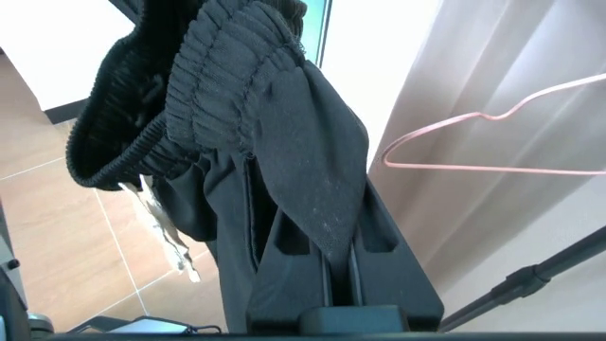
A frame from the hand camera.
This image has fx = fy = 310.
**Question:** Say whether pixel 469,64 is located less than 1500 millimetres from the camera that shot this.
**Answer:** Yep

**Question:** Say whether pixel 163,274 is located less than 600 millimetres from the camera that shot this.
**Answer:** Nope

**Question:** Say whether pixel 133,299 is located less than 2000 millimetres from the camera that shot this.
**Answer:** Yep

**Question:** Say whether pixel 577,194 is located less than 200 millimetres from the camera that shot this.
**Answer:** Nope

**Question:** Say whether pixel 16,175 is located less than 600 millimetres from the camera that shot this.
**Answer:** Nope

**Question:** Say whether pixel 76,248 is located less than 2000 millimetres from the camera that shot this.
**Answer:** Yep

